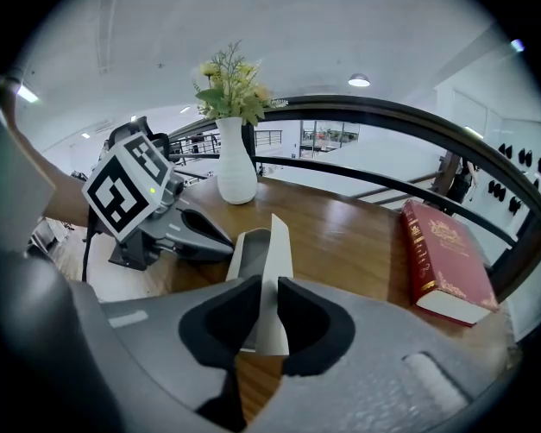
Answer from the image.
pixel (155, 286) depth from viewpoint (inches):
5.7
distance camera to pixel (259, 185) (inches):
16.9
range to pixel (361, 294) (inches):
5.4
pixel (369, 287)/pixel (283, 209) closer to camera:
pixel (369, 287)
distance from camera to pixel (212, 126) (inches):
23.8
